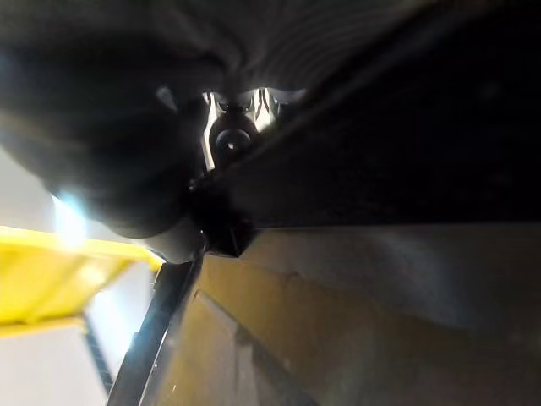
- For this image, is the camera closer to the spot at pixel (264,304) or not, when compared with the spot at pixel (303,196)?
= no
- For this image, is the camera closer to the spot at pixel (192,305) or not, when compared with the spot at pixel (83,207)?
= no
- For this image, is the camera closer to the spot at pixel (262,331) or not, when compared with the spot at pixel (341,299)?
= no
- From where this photo was taken, how far away is the spot at pixel (291,353) (cm)?
= 9.0
